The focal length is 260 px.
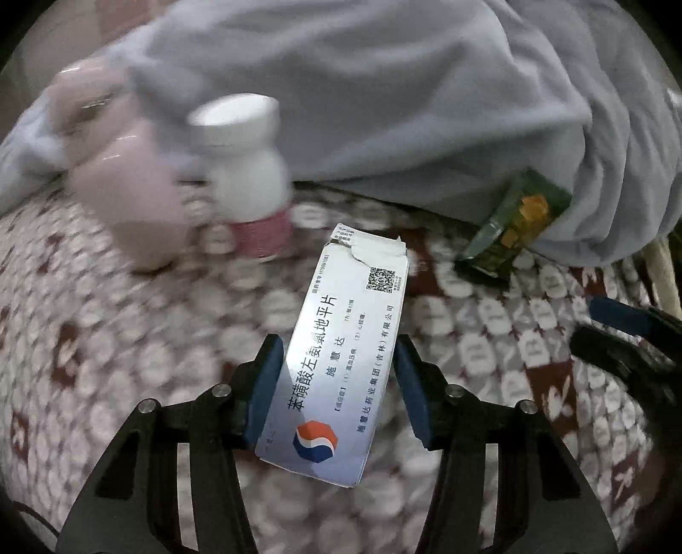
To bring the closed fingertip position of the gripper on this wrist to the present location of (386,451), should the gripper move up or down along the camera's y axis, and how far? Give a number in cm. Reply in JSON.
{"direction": "down", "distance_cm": 5.6}

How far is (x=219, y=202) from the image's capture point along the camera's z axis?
139 mm

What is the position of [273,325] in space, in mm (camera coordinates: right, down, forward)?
(-38, 28, 154)

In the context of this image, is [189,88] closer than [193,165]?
Yes

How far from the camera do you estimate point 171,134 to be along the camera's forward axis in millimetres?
184

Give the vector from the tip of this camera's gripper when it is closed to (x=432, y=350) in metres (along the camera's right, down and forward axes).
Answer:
(0.056, 0.008, 0.014)

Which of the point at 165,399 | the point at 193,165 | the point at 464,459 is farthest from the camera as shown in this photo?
the point at 193,165

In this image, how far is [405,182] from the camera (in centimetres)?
17.8

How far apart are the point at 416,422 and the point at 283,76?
7.65 inches

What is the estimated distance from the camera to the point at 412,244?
184mm

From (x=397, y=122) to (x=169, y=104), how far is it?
198mm

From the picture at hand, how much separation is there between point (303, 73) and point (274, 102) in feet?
0.10

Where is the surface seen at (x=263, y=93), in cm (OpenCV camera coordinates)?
(-4.9, -12.4, 13.9)

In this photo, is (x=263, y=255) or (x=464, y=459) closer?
(x=464, y=459)

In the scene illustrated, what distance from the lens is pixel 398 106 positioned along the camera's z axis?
0.13 metres

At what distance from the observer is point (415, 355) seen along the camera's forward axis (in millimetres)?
96

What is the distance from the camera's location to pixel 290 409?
0.314 ft

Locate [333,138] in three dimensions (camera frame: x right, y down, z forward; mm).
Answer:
(-3, -95, 160)

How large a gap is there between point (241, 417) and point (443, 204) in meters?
0.18

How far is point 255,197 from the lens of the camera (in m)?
0.14

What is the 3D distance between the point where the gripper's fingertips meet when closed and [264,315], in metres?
0.05

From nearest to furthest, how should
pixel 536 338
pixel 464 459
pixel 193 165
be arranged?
1. pixel 464 459
2. pixel 536 338
3. pixel 193 165

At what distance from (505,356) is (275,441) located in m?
0.14

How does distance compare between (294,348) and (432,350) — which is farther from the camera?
(432,350)

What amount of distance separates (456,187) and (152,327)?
0.743 ft

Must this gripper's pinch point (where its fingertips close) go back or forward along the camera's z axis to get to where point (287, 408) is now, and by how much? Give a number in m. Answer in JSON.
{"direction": "back", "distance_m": 0.034}

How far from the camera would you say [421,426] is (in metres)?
0.07
